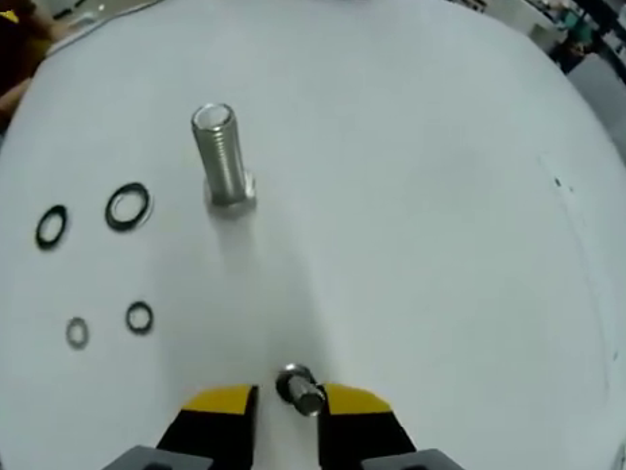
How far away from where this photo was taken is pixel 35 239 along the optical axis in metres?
0.14

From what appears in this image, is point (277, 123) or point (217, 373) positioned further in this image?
point (277, 123)

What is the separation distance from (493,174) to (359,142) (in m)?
0.12

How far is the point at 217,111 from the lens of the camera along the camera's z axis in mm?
108

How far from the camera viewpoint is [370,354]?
0.463 feet

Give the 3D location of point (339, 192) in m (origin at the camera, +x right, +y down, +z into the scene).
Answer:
(0.017, -0.026, 0.177)

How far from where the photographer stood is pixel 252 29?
0.25m

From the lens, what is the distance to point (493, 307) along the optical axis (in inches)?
6.39

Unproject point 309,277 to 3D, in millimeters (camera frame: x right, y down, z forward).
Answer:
(-2, 23, 153)

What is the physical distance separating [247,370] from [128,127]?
0.647ft

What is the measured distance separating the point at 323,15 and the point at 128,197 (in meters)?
0.31

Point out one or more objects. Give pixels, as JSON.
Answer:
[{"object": "small bolt", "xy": [301, 390]}]

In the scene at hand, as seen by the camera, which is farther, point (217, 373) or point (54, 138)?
point (54, 138)

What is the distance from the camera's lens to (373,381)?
13.5cm

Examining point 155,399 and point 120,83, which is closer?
point 155,399

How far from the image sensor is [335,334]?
14.3 cm

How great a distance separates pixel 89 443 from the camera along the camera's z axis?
93 mm

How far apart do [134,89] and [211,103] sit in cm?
8.6
